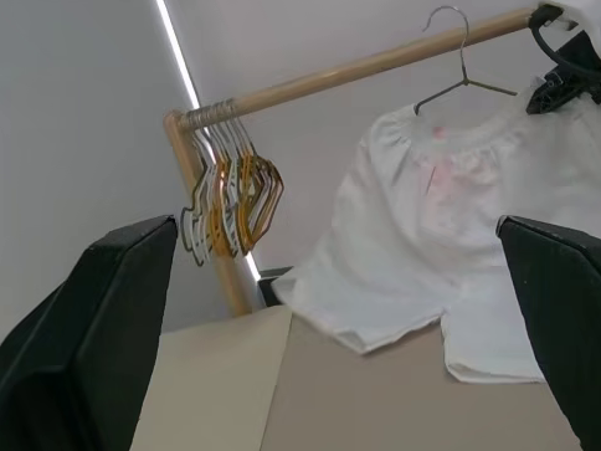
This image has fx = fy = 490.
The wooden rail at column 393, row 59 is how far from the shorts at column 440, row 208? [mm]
approx 266 mm
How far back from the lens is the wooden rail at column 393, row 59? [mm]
Somewhere near 723 mm.
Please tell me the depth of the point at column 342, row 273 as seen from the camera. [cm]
That's 65.5 cm.
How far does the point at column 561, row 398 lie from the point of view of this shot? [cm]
Looks like 8.5 cm.
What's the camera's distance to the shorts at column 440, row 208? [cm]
It's about 58.6 cm away.
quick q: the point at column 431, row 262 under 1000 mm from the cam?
Yes
